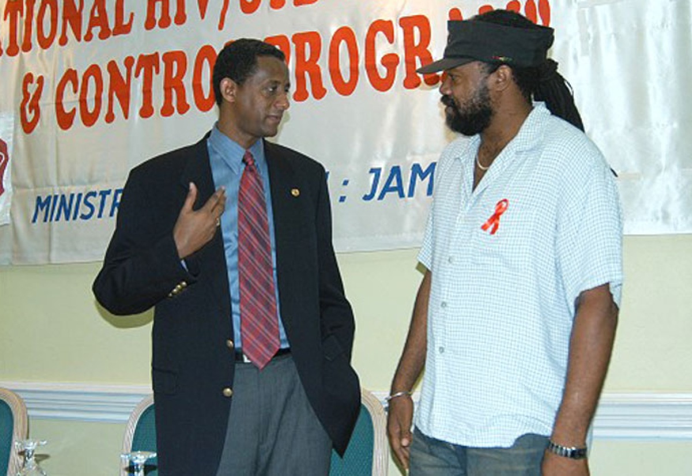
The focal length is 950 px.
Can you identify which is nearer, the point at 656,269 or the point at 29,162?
the point at 656,269

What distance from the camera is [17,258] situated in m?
3.52

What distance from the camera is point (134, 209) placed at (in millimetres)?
2199

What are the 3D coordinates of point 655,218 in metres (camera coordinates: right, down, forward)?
(0.82, -0.05, 2.52)

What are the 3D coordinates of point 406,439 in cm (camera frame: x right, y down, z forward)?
(13, 42, 200)

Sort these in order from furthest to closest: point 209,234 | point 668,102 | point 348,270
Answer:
point 348,270 → point 668,102 → point 209,234

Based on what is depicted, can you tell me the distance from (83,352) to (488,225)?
83.3 inches

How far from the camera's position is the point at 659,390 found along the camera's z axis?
2570 mm

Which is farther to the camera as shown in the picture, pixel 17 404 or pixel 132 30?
pixel 132 30

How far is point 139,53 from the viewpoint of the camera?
330cm

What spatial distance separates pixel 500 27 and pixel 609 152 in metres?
0.84

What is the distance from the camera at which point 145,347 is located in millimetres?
3324

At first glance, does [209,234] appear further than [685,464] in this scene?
No

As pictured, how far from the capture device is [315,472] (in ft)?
7.01

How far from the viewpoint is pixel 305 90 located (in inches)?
118

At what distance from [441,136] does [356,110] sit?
29 cm

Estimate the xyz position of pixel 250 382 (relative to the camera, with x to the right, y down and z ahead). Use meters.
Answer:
(-0.21, 0.32, 2.08)

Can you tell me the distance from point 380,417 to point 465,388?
0.69 m

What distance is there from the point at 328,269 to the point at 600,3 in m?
1.06

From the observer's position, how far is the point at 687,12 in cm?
250

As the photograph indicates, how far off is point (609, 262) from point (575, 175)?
171mm

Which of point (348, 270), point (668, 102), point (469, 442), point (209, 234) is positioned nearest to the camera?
point (469, 442)

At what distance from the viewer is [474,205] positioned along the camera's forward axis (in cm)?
185
